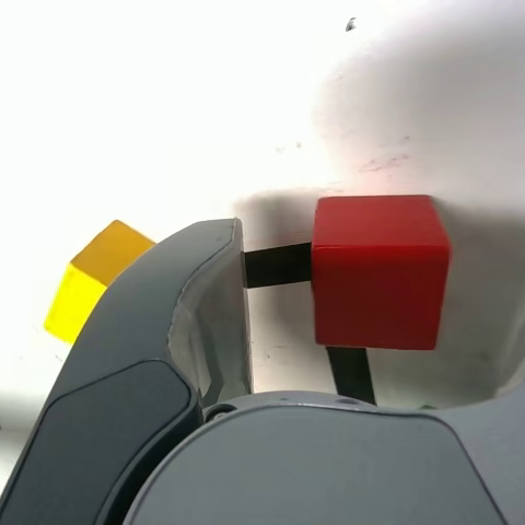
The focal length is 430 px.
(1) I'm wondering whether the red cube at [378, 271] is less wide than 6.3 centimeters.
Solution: yes
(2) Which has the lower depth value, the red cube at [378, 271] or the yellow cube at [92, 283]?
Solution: the red cube
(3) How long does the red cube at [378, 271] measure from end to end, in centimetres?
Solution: about 5.4 centimeters
